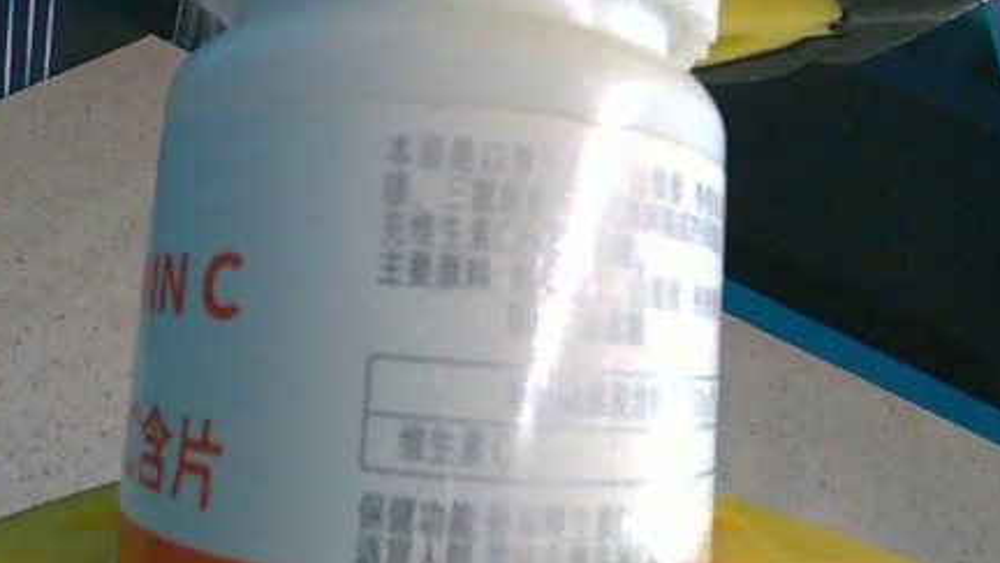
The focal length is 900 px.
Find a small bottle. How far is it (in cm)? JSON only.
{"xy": [417, 476], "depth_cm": 5.2}
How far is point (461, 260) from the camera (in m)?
0.05
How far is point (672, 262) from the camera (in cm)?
6.0
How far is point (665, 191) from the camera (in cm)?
6.0
